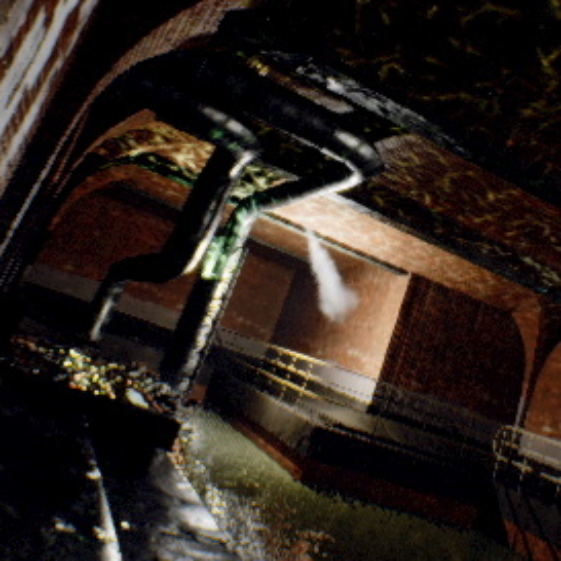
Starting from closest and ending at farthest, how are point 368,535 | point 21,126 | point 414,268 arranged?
point 21,126 → point 368,535 → point 414,268

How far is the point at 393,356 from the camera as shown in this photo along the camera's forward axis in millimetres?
18479

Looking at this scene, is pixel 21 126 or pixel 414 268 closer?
pixel 21 126

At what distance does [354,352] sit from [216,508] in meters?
5.50

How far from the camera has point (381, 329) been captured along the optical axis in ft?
62.7

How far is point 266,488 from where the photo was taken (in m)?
16.9

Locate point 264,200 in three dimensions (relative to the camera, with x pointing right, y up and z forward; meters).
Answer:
(-0.28, 1.88, 15.04)

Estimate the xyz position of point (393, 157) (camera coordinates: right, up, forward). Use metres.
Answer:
(1.94, 2.09, 10.76)

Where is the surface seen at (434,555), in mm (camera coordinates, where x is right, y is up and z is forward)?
(3782, -6341, 16391)

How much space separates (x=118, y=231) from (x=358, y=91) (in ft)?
64.7

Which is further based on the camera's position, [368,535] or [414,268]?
[414,268]

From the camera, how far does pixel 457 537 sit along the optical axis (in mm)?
16572

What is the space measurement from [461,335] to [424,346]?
127cm

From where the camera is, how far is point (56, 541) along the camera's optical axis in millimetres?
3385

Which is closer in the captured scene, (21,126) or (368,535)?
(21,126)

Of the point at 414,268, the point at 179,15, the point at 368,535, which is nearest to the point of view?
the point at 179,15

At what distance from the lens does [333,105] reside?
9473mm

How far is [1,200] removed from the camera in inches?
249

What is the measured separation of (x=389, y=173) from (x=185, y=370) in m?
7.74

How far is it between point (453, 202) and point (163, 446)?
23.3 feet

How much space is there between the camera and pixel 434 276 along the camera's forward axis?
18.5 metres

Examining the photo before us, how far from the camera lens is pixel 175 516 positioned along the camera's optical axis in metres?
4.87

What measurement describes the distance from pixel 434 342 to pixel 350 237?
4.07 m
